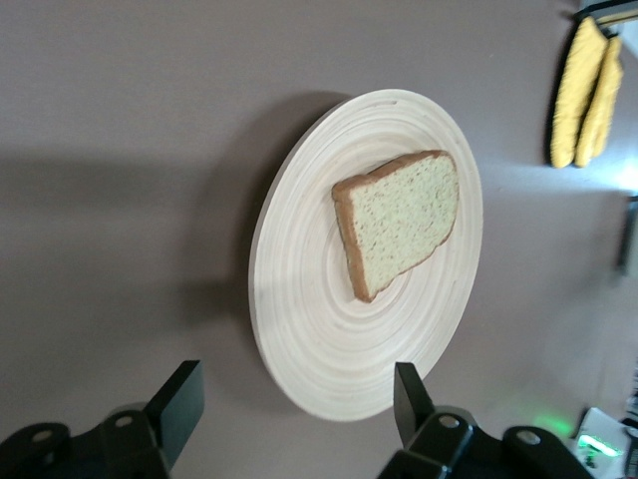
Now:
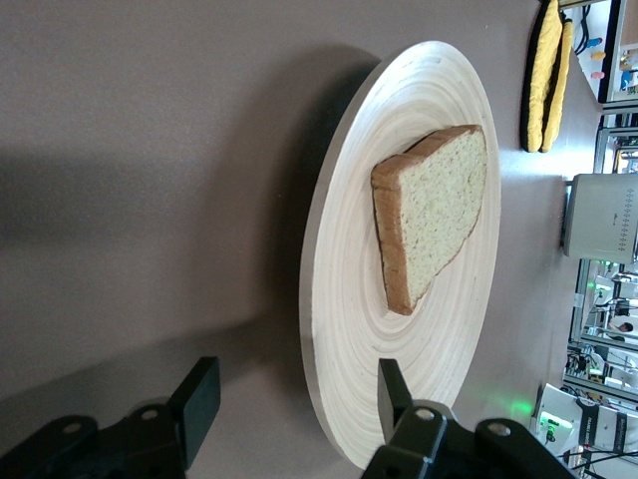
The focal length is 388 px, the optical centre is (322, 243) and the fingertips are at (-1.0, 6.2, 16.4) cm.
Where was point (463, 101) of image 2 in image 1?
[432, 130]
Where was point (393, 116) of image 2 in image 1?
[351, 146]
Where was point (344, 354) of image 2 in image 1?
[299, 323]
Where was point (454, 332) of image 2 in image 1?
[428, 326]
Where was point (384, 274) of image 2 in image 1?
[348, 269]
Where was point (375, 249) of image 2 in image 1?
[340, 248]
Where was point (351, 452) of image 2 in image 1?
[296, 396]
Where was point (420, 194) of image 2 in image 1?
[375, 206]
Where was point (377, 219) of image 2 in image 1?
[339, 224]
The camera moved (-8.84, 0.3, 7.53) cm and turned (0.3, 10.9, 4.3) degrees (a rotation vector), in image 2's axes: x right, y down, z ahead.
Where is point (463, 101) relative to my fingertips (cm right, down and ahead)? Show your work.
Match in image 1: (432, 130)
Lens distortion: small
Without the rotation = (432, 130) rotated by (-0.3, -10.9, -4.3) degrees = (347, 131)
Disparity in x = 347 - 463 = -116 px
Pixels from centre = 347 - 322 = 25 px
Depth = (focal length * move right - pixels from centre * move ahead) / disparity = (388 * (-8.84) - 25 * 7.53) / (-116) = (-3429.92 - 188.25) / (-116) = -3618.17 / (-116) = 31.2 cm
Right of the camera: about 11.4 cm
Down from the camera: about -11.6 cm
From the fingertips = (right, down, depth) - fingertips = (11.4, -11.6, 31.2) - (-1.0, 6.2, 16.4) = (12.4, -17.8, 14.8) cm
Would closing now pinch that exact spot? no
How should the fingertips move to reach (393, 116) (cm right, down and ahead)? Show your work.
Match in image 1: (351, 146)
Lens distortion: small
Without the rotation = (351, 146) rotated by (-0.3, -10.9, -4.3) degrees = (270, 148)
Disparity in x = 270 - 393 = -123 px
Pixels from centre = 270 - 322 = -52 px
Depth = (focal length * move right - pixels from centre * move ahead) / disparity = (388 * (-8.84) - (-52) * 7.53) / (-123) = (-3429.92 - (-391.56)) / (-123) = -3038.36 / (-123) = 24.7 cm
Right of the camera = (x - centre x) * depth / focal length = (393 - 322) * 24.7 / 388 = 4.5 cm
Down from the camera = (y - centre y) * depth / focal length = (116 - 243) * 24.7 / 388 = -8.1 cm
From the fingertips = (right, down, depth) - fingertips = (4.5, -8.1, 24.7) - (-1.0, 6.2, 16.4) = (5.5, -14.3, 8.3) cm
Would closing now pinch that exact spot? no
